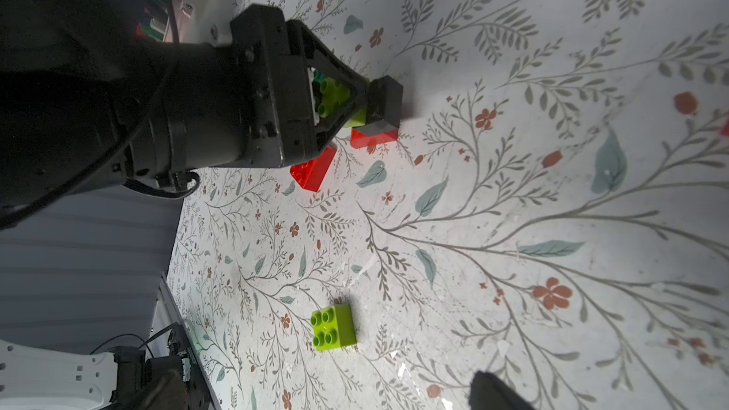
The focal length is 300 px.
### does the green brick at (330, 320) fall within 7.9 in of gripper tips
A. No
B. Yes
B

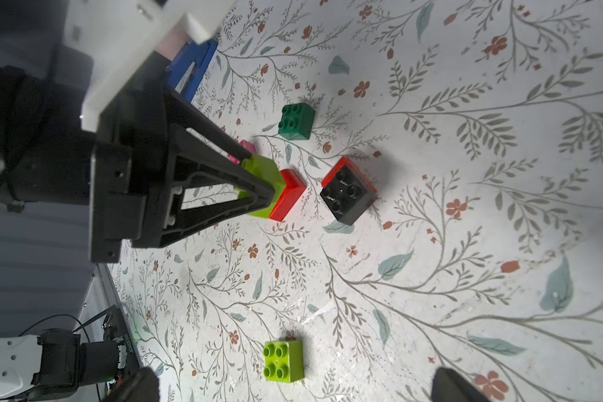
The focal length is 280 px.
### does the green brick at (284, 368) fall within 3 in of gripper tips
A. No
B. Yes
A

